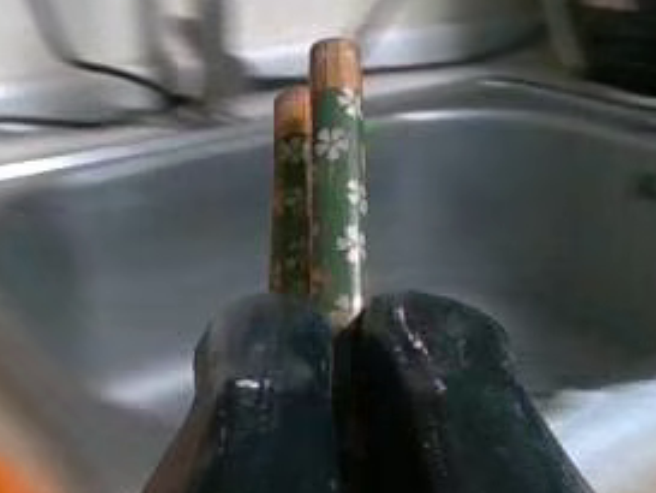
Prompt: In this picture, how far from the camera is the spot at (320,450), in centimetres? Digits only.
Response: 7.2

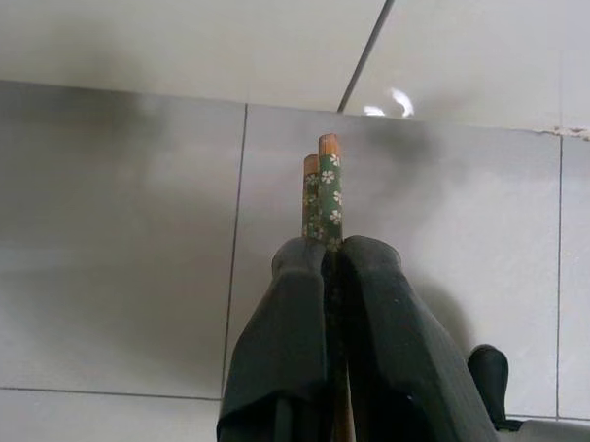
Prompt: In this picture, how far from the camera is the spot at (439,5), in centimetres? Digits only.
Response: 34.5

